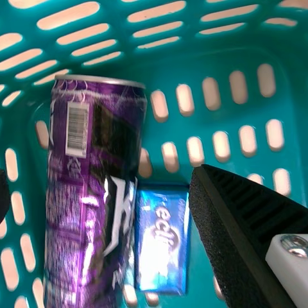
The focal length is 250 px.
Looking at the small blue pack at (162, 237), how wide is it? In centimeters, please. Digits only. 3.6
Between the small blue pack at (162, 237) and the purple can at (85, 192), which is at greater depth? small blue pack
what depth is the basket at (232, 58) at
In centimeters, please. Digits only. 16.3
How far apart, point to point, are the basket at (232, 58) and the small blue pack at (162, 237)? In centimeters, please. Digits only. 12.8
